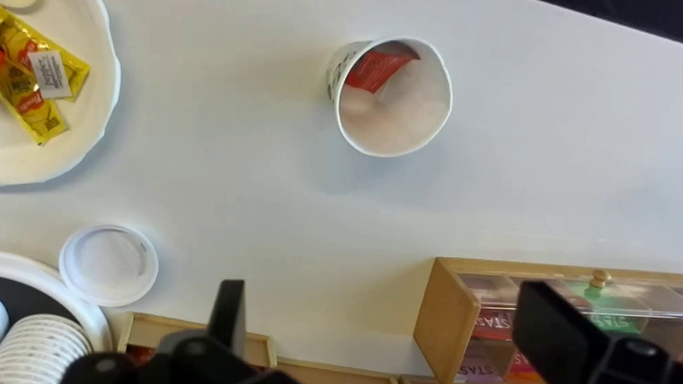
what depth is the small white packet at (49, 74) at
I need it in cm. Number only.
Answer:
42
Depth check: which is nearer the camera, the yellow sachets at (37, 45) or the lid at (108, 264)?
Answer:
yellow sachets
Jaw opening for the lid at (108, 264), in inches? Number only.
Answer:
4
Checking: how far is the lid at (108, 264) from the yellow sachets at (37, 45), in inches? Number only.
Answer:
8
